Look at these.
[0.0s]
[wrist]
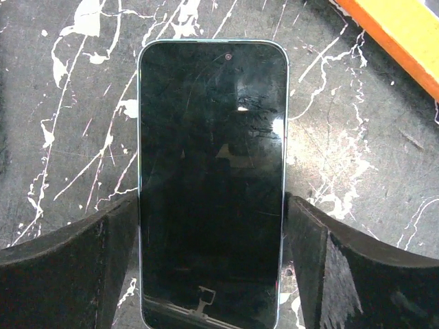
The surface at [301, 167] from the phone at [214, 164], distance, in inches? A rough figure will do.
2
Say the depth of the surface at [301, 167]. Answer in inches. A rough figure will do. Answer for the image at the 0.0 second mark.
6
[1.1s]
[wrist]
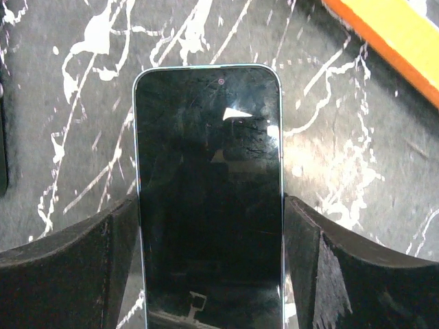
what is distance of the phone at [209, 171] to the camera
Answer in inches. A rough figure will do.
6
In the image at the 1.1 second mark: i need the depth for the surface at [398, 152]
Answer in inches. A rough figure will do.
6
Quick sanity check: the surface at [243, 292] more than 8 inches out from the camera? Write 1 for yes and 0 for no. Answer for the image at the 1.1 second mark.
0
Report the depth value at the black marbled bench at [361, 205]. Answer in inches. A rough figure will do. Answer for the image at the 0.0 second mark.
6
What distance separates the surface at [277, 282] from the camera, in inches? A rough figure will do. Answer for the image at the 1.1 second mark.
6
